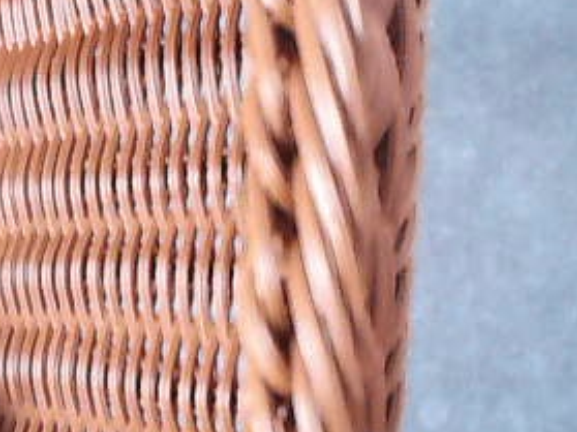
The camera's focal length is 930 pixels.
- the spot at [137, 323] distance from viewpoint: 8 inches
- the spot at [174, 348] distance from viewpoint: 8 inches
- the spot at [424, 13] distance from viewpoint: 6 inches
- the spot at [218, 373] distance from viewpoint: 7 inches
- the wicker basket near [52, 226] distance from viewpoint: 9 inches
